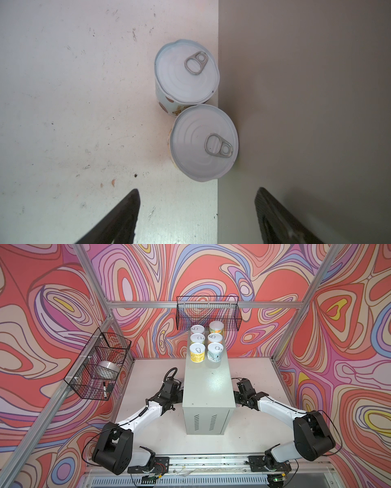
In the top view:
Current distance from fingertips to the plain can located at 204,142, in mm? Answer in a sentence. The Euclidean distance from the gripper fingertips to the plain can located at 204,142 is 57 mm.
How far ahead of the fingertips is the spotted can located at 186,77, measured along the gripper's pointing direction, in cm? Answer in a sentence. For the fingertips to be even with the spotted can located at 186,77, the arm must advance 9.5 cm.
